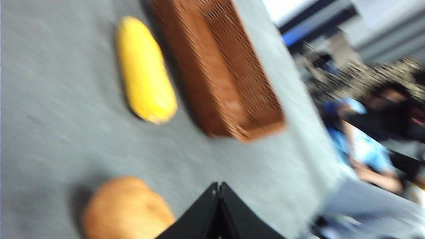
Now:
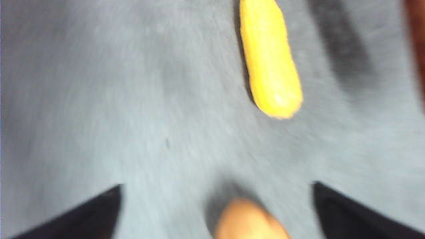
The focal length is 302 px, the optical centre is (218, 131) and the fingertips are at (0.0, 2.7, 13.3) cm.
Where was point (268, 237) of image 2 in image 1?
[150, 201]
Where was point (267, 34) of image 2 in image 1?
[144, 49]
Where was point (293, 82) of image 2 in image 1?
[168, 90]
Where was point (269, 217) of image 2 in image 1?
[151, 190]
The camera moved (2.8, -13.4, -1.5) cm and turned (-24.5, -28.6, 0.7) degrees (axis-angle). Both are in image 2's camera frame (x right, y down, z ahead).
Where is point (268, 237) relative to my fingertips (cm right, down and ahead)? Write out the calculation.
Match in image 1: (150, 201)
Lens distortion: small
With the camera's turn undone = (150, 201) rotated by (24.5, 28.6, -0.7) degrees = (307, 67)
Disparity in y = 67 − 237 = -170 px
Pixels from centre = 67 − 131 = -64 px
Depth = (focal length × move down − pixels from centre × move ahead) ÷ disparity = (302 × (-13.4) − (-64) × (-1.5)) ÷ (-170) = (-4046.8 − 96) ÷ (-170) = -4142.8 ÷ (-170) = 24.4 cm
Right of the camera = (x − centre x) × depth ÷ focal length = (268 − 218) × 24.4 ÷ 302 = 4.0 cm
Down from the camera = (y − centre y) × depth ÷ focal length = (237 − 131) × 24.4 ÷ 302 = 8.6 cm
From the fingertips = (right, down, depth) − fingertips = (4.0, 8.6, 24.4) − (0.0, 2.7, 13.3) = (4.0, 5.9, 11.1) cm
Between the fingers? no
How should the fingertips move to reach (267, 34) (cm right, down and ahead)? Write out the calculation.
Match in image 1: (144, 49)
Lens distortion: small
With the camera's turn undone = (144, 49) rotated by (24.5, 28.6, -0.7) degrees = (299, -122)
Disparity in y = -122 − 34 = -156 px
Pixels from centre = -122 − 131 = -253 px
Depth = (focal length × move down − pixels from centre × move ahead) ÷ disparity = (302 × (-13.4) − (-253) × (-1.5)) ÷ (-156) = (-4046.8 − 379.5) ÷ (-156) = -4426.3 ÷ (-156) = 28.4 cm
Right of the camera = (x − centre x) × depth ÷ focal length = (267 − 218) × 28.4 ÷ 302 = 4.6 cm
Down from the camera = (y − centre y) × depth ÷ focal length = (34 − 131) × 28.4 ÷ 302 = -9.1 cm
From the fingertips = (right, down, depth) − fingertips = (4.6, -9.1, 28.4) − (0.0, 2.7, 13.3) = (4.6, -11.8, 15.1) cm
Between the fingers? no
